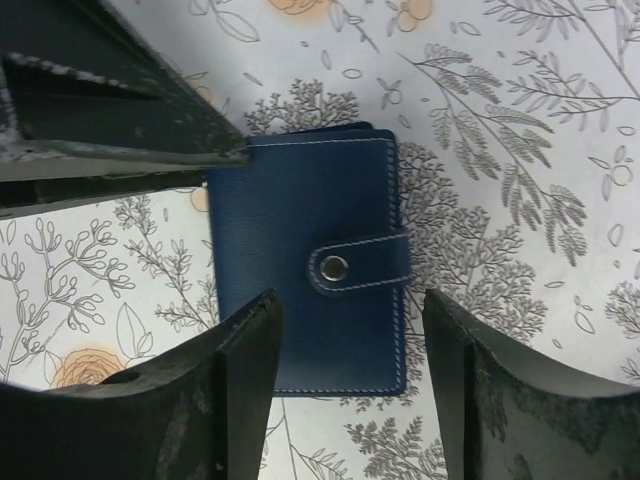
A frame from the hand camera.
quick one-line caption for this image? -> A gripper is positioned over a dark blue snap-closure case on a leaf-patterned surface.
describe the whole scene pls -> A navy wallet-like case with a snap strap lies on a white surface printed with leaves and branches. Two dark ridged gripper fingers come in from the bottom, on either side of the case. Another dark part juts in from the upper left and overlaps the case's top corner.
what depth is the holder near column 348, row 301 at
Use centimeters. -> 16.6
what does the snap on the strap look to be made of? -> Metal, by the look of it
Which one is farther, camera-wise: point column 261, row 32 or point column 117, row 440? -> point column 261, row 32
